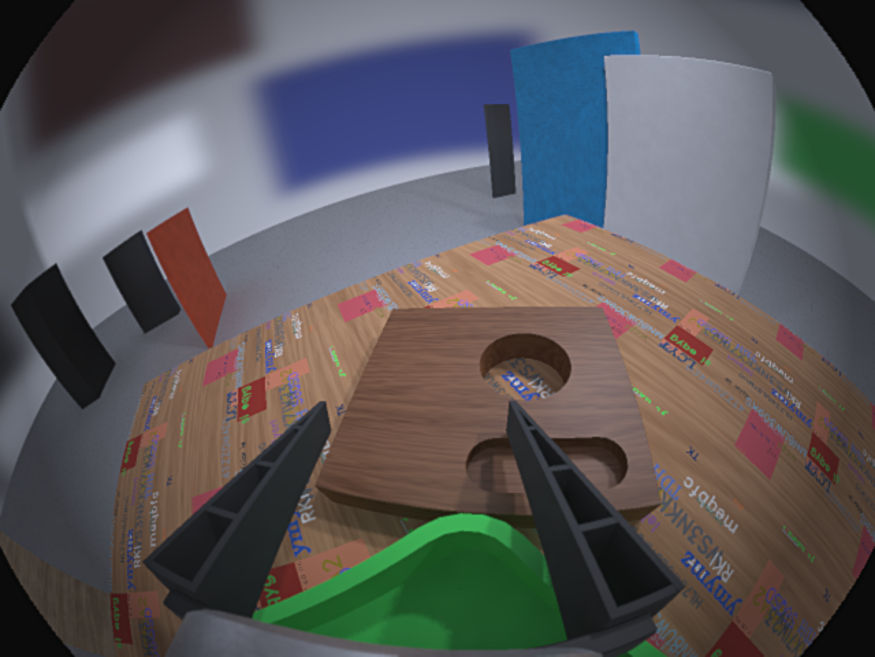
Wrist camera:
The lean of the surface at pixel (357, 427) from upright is 90°.
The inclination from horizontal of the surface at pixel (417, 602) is 0°.
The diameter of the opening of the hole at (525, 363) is 2 in.
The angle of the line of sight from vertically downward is 52°.
